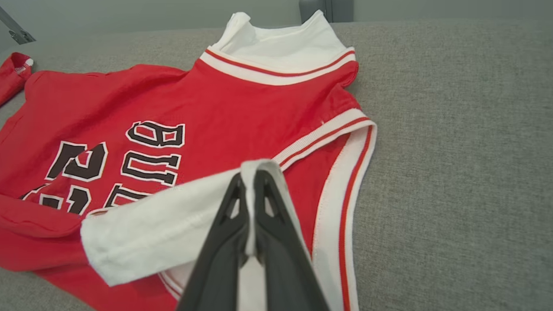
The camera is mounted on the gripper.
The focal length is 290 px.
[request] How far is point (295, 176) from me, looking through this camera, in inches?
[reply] Roughly 7.8 in.
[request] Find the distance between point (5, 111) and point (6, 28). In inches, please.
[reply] Roughly 27.8 in.
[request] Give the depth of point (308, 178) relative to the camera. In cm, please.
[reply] Roughly 19.7 cm.
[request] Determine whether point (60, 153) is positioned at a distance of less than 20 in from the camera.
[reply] Yes.
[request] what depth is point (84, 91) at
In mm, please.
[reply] Roughly 290 mm.
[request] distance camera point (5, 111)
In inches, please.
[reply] Roughly 13.1 in.
